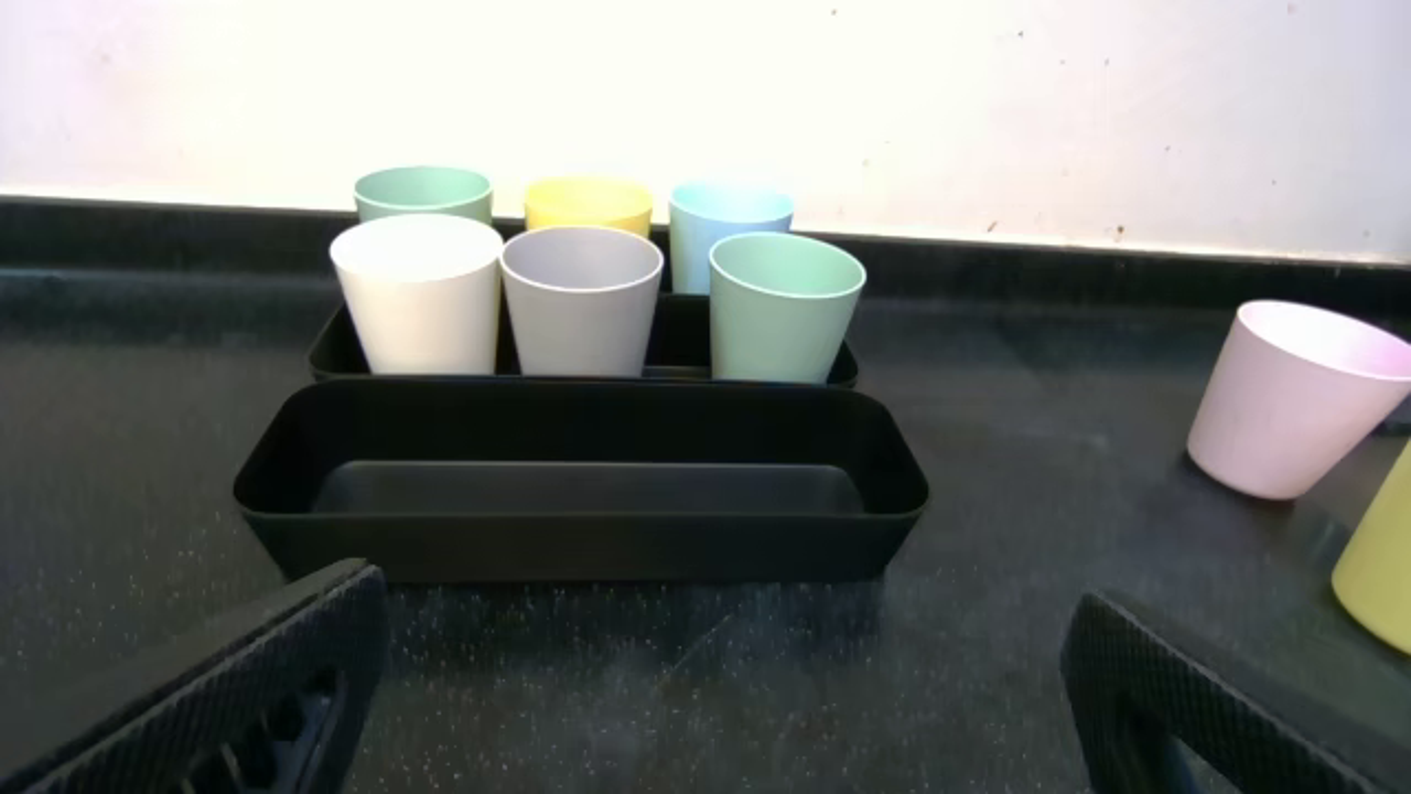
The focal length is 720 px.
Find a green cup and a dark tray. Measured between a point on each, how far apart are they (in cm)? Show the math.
Green cup: at (785, 301), depth ≈ 32.2 cm
Dark tray: at (468, 481), depth ≈ 32.8 cm
Offset across the image ≈ 16.7 cm
Depth offset = 32.8 - 32.2 = 0.6 cm
Total distance = sqrt(offset across the image^2 + depth offset^2) = sqrt(16.7^2 + 0.6^2) = 16.7 cm
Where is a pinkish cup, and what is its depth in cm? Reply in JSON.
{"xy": [1310, 378], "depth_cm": 32.4}
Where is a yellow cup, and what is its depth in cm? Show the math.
Pixel: (614, 195)
Edges: (525, 200), (650, 209)
Span in the image = sqrt((650 - 525)^2 + (209 - 200)^2) = 125 px
Real span ≈ 7.1 cm
Distance = focal length * real span / span in the image = 720 * 7.1 / 125 = 40.9 cm
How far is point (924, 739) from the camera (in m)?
0.240
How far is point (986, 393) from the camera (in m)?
0.437
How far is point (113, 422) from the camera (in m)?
0.345
